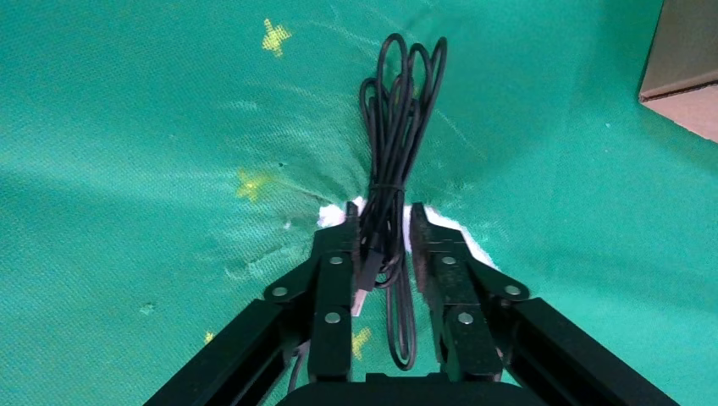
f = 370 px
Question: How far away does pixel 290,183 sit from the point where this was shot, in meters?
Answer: 0.218

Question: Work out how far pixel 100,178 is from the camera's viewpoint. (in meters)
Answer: 0.197

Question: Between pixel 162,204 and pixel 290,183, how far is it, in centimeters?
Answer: 7.3

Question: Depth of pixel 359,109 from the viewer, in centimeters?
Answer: 22.4

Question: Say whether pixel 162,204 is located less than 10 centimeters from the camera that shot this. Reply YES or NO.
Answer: NO

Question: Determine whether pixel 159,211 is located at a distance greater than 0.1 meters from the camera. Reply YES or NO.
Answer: YES

